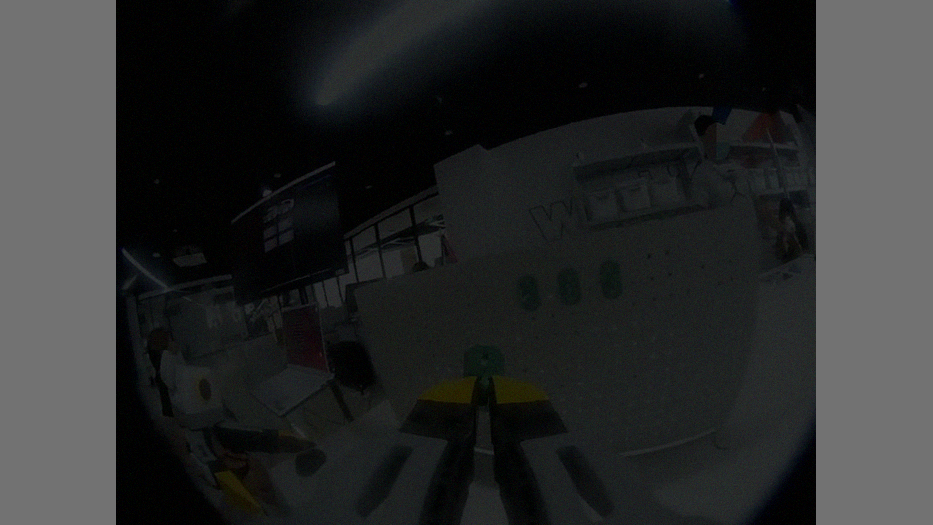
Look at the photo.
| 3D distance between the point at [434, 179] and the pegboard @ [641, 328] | 153.6 in |
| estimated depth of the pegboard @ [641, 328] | 8.9 in |
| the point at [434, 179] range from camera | 144.2 in |
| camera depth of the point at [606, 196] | 71.0 in |
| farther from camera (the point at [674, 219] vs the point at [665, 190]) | The point at [665, 190] |
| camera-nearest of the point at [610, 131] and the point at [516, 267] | The point at [516, 267] |
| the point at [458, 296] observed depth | 12.9 in |
